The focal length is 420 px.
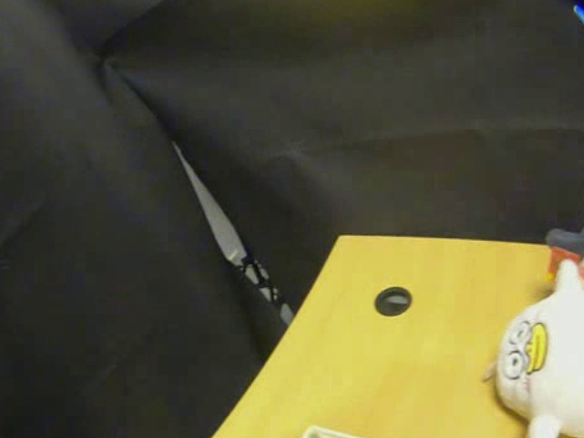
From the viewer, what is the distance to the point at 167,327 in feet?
2.867

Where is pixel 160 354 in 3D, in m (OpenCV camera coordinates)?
(-0.283, 0.343, 0.851)

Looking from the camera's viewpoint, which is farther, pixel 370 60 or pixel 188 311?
pixel 188 311

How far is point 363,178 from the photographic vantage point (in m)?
0.751

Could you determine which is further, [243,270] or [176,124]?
[243,270]

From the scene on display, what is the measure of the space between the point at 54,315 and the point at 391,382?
24.82 inches

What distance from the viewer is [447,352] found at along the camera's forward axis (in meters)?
0.483

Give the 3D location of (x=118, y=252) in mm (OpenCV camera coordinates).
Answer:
(-360, 77, 819)

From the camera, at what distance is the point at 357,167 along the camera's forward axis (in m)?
0.739

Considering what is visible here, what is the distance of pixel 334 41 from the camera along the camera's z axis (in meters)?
0.593

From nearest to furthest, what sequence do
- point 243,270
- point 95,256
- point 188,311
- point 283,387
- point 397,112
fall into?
point 283,387 < point 397,112 < point 95,256 < point 188,311 < point 243,270

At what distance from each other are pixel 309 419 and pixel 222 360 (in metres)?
0.550

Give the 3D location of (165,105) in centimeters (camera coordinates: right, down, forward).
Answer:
(-24.6, -29.0, 87.1)

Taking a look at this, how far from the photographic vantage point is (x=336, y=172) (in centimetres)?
77.3

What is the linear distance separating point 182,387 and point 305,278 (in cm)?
42.3

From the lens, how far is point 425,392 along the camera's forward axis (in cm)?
44.5

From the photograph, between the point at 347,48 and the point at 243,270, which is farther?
the point at 243,270

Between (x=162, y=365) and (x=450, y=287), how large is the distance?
0.648 meters

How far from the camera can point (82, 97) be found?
80.5 cm

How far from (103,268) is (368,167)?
0.569 meters

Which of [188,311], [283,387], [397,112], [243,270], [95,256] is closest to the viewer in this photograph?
[283,387]

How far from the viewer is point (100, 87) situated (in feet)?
2.758

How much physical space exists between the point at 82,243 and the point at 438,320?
26.40 inches
